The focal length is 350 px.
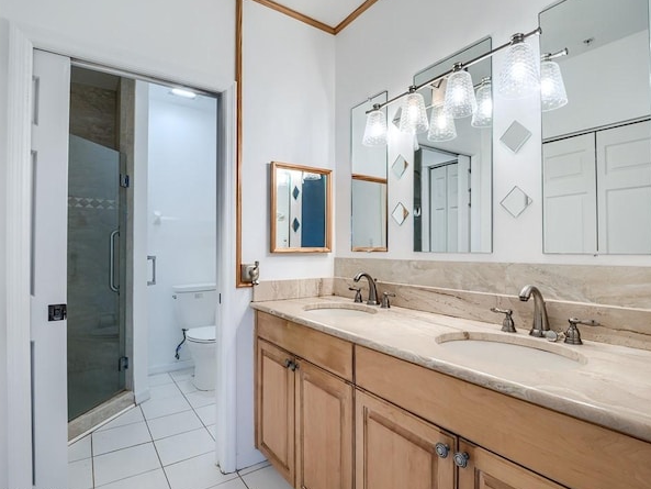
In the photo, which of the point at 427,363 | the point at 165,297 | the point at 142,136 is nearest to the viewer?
the point at 427,363

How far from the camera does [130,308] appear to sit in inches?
104

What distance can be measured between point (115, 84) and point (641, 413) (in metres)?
3.52

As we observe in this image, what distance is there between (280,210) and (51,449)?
154cm

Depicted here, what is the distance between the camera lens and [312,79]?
2234mm

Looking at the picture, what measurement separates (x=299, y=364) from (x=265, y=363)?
0.38m

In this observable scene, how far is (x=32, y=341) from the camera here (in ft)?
4.88

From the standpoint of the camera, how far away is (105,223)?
8.52 ft

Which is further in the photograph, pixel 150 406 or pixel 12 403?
pixel 150 406

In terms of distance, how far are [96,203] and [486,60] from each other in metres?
2.60

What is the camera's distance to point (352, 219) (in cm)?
215

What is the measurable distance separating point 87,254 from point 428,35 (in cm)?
255

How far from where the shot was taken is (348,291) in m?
2.12

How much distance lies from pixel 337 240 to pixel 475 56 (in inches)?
48.3

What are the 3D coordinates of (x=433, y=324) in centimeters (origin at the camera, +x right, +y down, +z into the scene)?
(43, 32, 137)

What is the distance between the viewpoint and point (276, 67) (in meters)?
2.08

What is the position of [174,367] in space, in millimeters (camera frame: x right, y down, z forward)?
(-1419, 1156, 3277)

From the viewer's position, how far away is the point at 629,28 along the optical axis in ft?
3.54

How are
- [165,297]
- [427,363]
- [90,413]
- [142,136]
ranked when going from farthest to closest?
1. [165,297]
2. [142,136]
3. [90,413]
4. [427,363]

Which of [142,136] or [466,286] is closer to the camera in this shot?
[466,286]

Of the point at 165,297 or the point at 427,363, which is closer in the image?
the point at 427,363

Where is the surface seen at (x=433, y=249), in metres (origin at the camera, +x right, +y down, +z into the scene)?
(0.52, 0.03, 1.69)

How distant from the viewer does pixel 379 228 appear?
199 cm
